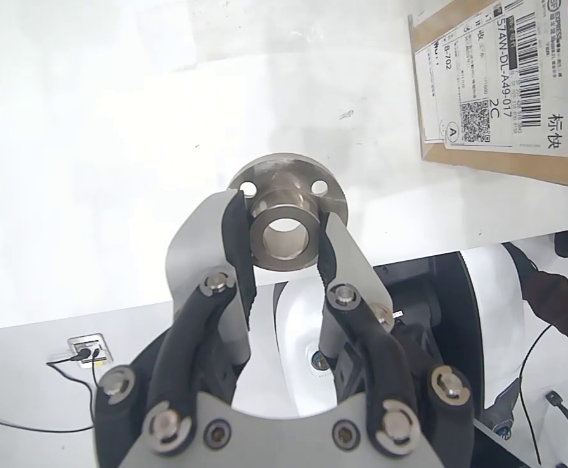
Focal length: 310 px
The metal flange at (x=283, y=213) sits 12 cm from the camera.
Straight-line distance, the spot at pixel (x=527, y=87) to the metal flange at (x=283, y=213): 15 cm.
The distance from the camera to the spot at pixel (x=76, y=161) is 25 cm.
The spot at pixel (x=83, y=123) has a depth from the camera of 24 cm.
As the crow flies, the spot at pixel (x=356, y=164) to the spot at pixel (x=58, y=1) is 28 cm.
